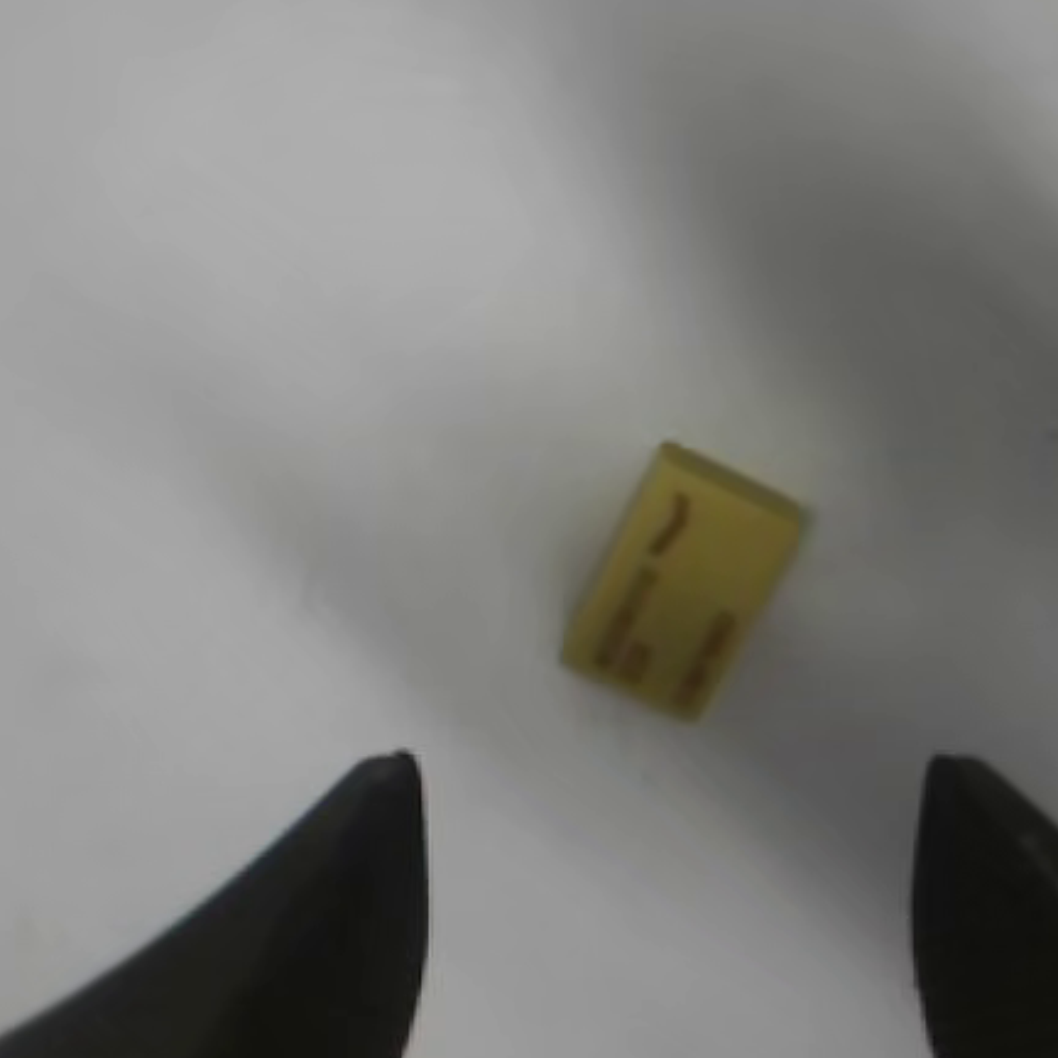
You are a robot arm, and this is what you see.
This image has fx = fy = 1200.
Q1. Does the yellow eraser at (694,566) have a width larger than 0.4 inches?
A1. yes

